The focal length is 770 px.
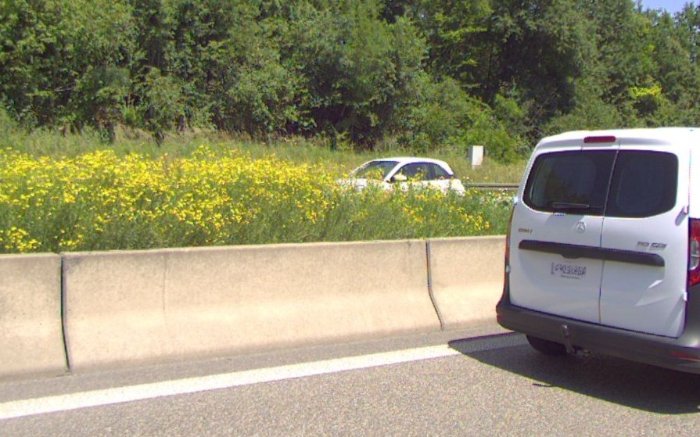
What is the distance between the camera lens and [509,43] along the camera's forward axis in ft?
169

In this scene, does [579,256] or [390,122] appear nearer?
[579,256]

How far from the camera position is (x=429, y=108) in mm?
41686

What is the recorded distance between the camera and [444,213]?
17.7 ft

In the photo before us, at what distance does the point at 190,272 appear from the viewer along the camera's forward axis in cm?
601

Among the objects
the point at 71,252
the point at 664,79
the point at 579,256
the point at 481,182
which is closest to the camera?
the point at 579,256

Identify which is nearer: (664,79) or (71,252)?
(71,252)

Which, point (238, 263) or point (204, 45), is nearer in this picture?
point (238, 263)

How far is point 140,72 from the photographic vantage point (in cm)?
3602

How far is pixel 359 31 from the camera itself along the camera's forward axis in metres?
38.7

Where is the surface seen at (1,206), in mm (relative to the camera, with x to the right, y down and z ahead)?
(-2764, -83, 5862)

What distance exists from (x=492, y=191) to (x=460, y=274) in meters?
1.06

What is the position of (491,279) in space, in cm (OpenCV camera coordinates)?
(88, 36, 501)

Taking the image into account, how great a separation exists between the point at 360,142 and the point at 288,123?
618cm

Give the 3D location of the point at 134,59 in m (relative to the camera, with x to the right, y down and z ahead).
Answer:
(-9.84, -6.98, 34.07)

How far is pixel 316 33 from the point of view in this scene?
127 feet

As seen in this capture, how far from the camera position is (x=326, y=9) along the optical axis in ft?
155

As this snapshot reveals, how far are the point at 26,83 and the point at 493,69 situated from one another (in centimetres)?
3281

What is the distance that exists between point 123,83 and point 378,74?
1659 cm

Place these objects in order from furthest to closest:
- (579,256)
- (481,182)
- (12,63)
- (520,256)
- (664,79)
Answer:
1. (664,79)
2. (12,63)
3. (481,182)
4. (520,256)
5. (579,256)

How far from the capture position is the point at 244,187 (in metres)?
6.87

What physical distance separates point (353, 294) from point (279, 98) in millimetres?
29450

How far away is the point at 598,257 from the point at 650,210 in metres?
0.47
